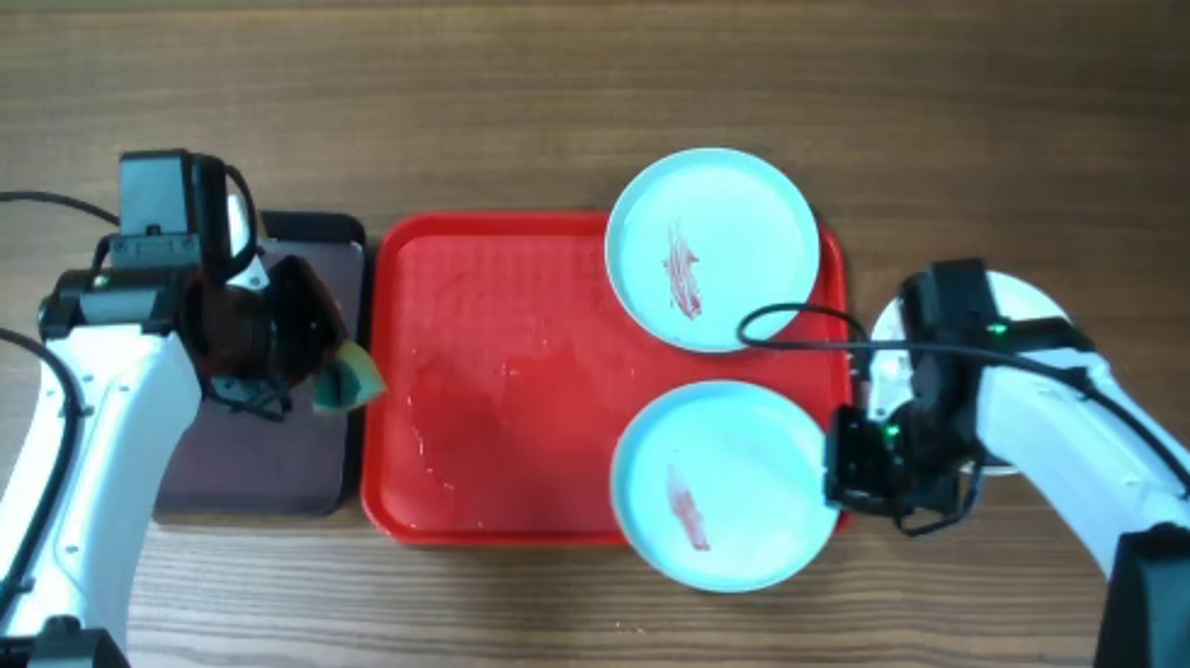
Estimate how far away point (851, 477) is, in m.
0.786
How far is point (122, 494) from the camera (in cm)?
48.9
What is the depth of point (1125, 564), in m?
0.456
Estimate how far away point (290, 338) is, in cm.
72.4
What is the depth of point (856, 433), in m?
0.802
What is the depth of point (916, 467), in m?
0.755
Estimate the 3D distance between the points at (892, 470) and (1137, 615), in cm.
32.7
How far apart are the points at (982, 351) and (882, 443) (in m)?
0.161
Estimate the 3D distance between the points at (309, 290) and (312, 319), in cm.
1.9
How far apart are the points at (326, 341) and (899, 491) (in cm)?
41.0
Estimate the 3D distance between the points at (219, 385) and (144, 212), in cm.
15.9
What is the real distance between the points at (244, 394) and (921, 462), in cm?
45.8
